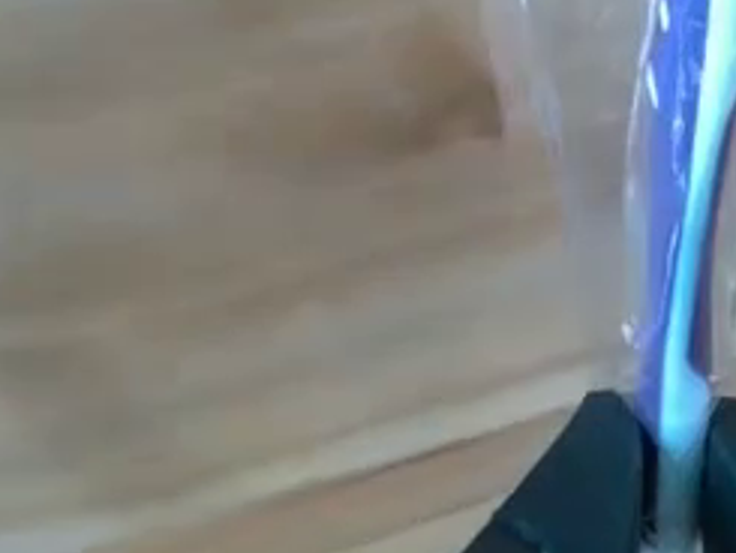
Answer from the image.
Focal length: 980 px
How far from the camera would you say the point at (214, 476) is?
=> 0.150 m
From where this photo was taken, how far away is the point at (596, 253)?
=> 0.137 m
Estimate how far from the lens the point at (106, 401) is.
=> 0.143 m
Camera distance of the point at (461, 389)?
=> 0.146 m
